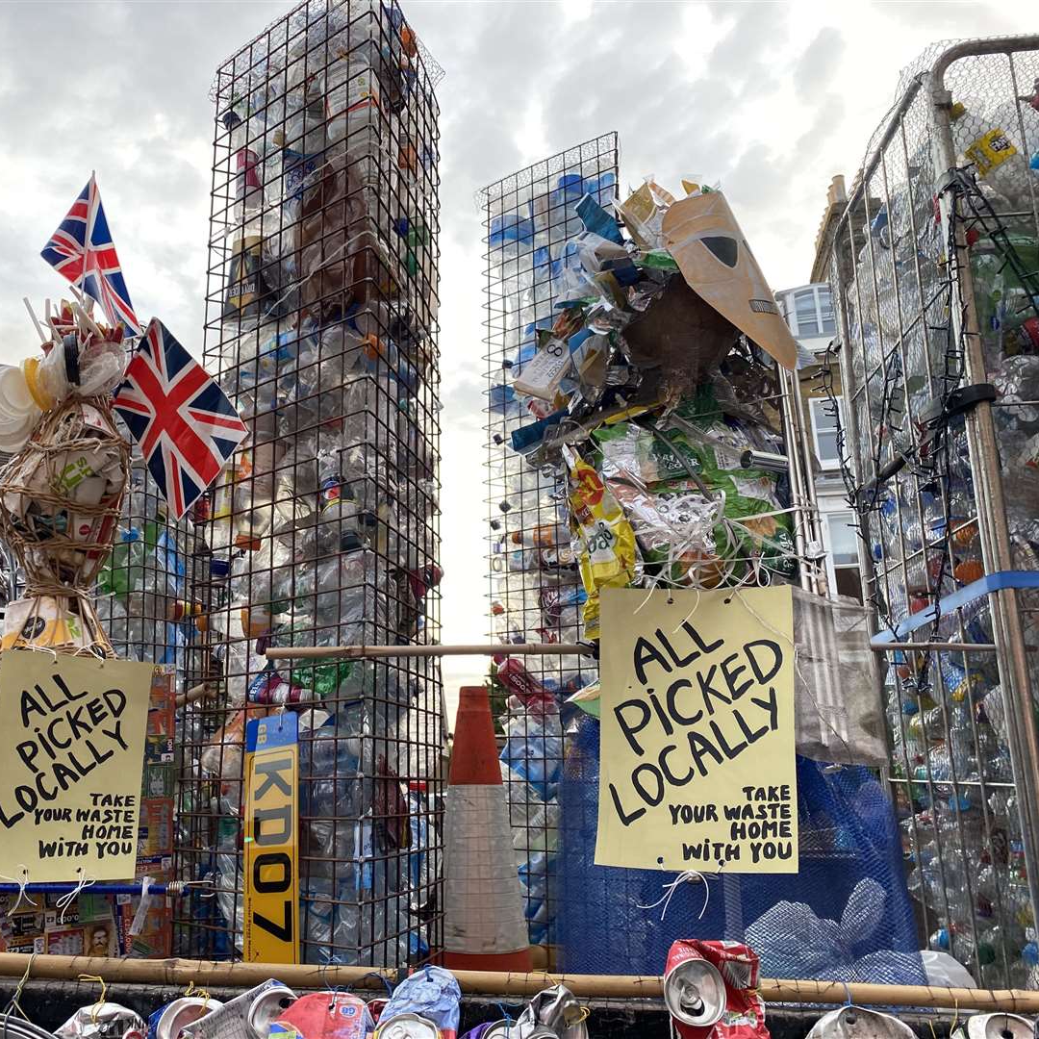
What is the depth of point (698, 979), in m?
1.370
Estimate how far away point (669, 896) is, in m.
1.988
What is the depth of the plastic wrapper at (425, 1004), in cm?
139.7
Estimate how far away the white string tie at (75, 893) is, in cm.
219.5
